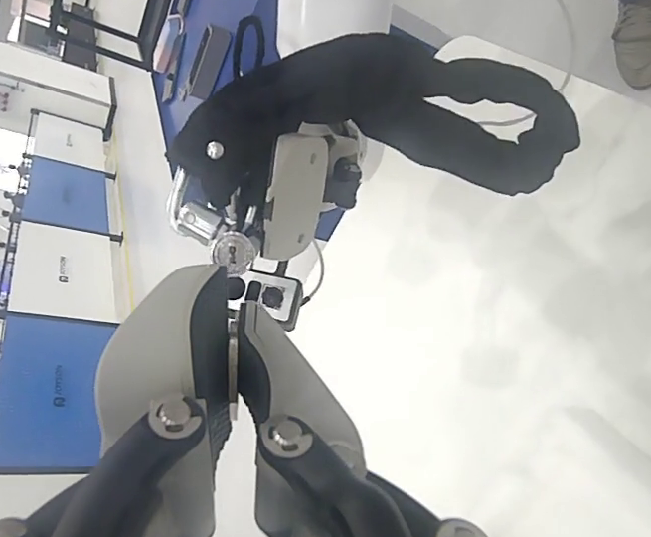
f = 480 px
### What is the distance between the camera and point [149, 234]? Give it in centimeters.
419 centimeters, roughly.

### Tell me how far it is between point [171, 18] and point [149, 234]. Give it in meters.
Roughly 3.28 meters in a straight line.

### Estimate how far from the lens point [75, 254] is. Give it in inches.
That's 176 inches.

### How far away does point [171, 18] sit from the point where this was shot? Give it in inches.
It's roughly 46 inches from the lens.

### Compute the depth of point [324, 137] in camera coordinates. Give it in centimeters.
Close to 24 centimeters.

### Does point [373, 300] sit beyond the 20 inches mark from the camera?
yes

